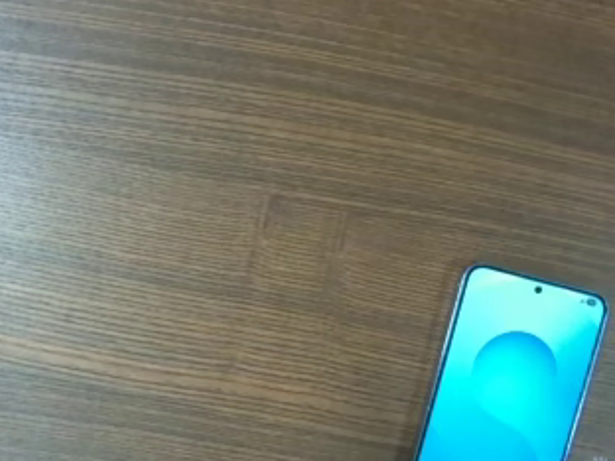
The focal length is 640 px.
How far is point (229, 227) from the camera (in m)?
0.295
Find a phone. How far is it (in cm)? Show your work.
Pixel: (527, 322)
Edge pixels: (428, 409), (569, 447)
Size in pixels = √((569 − 428)² + (447 − 409)²) = 146 px
Actual size ≈ 7.0 cm
Distance = focal length × actual size ÷ size in pixels = 640 × 7.0 ÷ 146 = 30.7 cm
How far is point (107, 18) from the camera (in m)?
0.286
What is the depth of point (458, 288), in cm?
30.2
